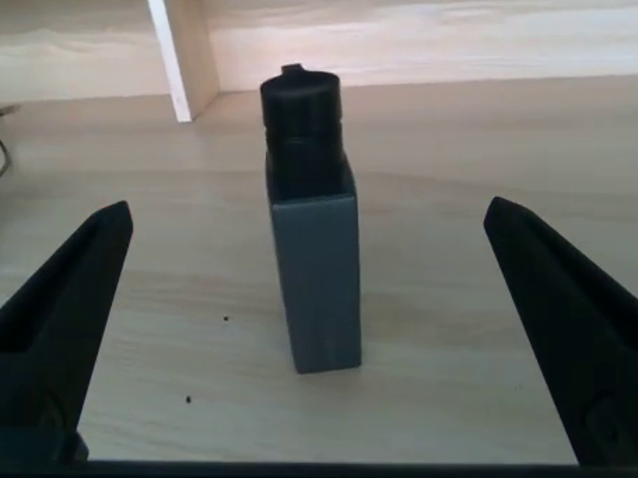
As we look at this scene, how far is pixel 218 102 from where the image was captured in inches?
21.65

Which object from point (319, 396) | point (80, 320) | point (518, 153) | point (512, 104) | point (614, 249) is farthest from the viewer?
point (512, 104)

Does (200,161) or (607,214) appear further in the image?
(200,161)

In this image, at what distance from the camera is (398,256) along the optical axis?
0.993 feet

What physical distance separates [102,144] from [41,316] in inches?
18.47

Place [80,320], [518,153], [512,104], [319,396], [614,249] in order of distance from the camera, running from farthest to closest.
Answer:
[512,104] → [518,153] → [614,249] → [319,396] → [80,320]

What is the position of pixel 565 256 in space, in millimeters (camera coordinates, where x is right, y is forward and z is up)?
(51, 100, -4)

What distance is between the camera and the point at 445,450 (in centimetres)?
20.2

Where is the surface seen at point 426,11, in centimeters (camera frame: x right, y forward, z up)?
(11.3, 49.0, 24.2)

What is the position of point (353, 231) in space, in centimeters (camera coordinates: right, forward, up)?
(1.3, 18.5, 0.3)

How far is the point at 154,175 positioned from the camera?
0.420 m

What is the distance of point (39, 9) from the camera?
0.571 m

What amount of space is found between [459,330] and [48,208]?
355 mm

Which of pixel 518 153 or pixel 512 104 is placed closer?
pixel 518 153

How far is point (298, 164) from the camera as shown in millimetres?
177

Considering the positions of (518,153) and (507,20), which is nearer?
(518,153)

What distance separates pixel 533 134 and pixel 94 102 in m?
0.555

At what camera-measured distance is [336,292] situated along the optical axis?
20.3 centimetres

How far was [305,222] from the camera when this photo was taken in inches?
7.03

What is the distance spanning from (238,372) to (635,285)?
0.227 metres

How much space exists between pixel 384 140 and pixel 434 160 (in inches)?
2.24

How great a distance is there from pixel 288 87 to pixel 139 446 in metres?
0.176

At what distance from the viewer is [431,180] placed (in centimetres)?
37.0
